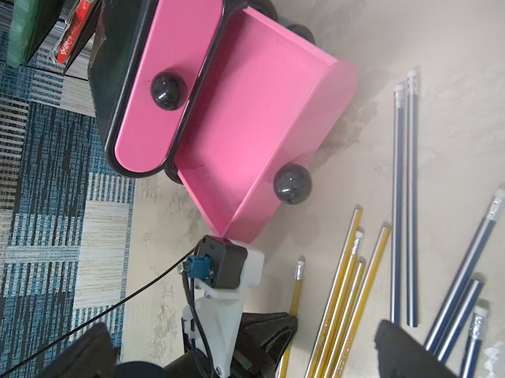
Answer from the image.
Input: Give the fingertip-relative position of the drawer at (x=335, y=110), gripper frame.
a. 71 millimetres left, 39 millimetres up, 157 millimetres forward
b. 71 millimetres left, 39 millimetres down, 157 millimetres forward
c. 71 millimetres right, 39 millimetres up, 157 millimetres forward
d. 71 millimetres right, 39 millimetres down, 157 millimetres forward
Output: c.
